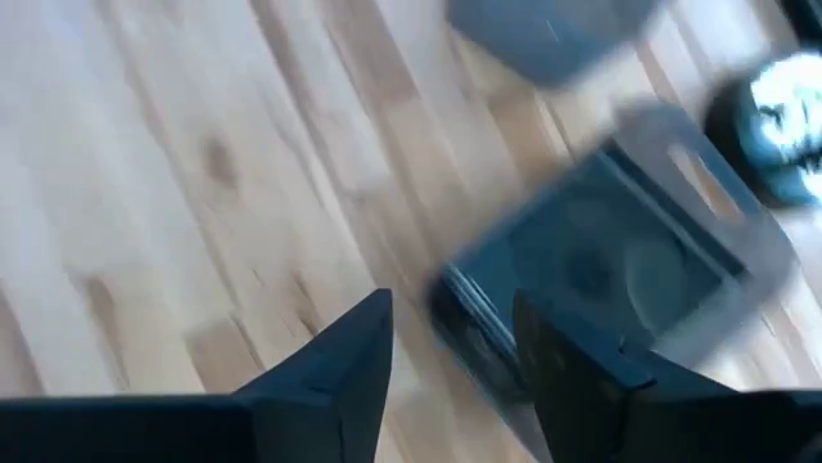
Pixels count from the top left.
> How far is the dark case at [585, 269] laterally from where the fingertips are? Tell me briefly.
Just about 3.6in to the right.
> Please report the distance between the lens and the dark case at [585, 269]. Tell me briefly.
Looks like 9.8in.
